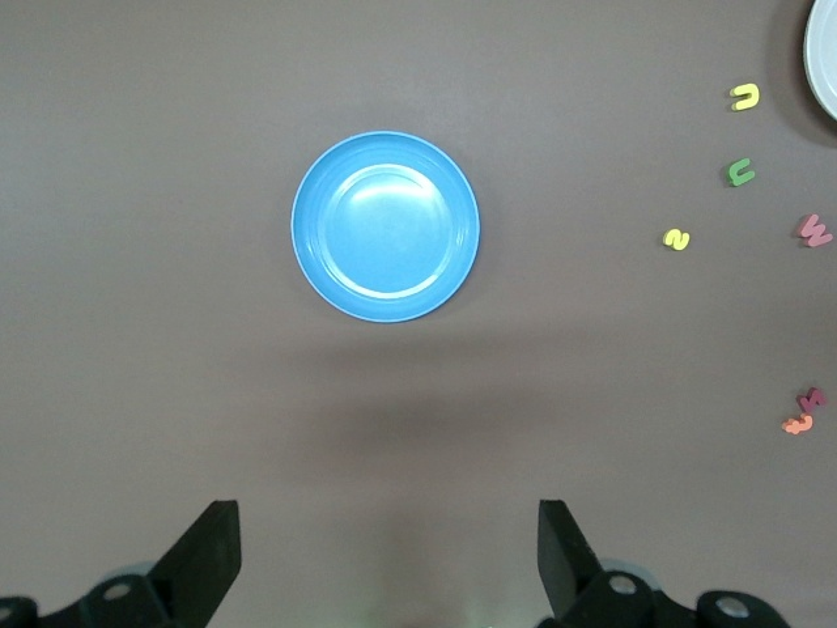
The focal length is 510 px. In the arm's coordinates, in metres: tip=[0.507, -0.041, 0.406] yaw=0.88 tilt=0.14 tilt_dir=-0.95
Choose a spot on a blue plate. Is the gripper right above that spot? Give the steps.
Blue plate: pixel (385, 216)
Going straight down, the gripper lands at: (426, 296)
Error right in the picture ≈ -0.042 m
Error up in the picture ≈ 0.084 m
Picture right, in the arm's axes = (cos(yaw), sin(yaw)) = (cos(0.88), sin(0.88)) = (0.637, 0.771)
Picture up, in the arm's axes = (-sin(yaw), cos(yaw)) = (-0.771, 0.637)
Move = error right × picture right + error up × picture up = -0.042 × (0.637, 0.771) + 0.084 × (-0.771, 0.637) = (-0.092, 0.021) m
New position = tip + move = (0.507, -0.041) + (-0.092, 0.021) = (0.415, -0.020) m
Distance to move = √((-0.092)² + 0.021²) = 0.094 m
Lined up (within 0.02 m)? 0.094 ≥ 0.02, so no
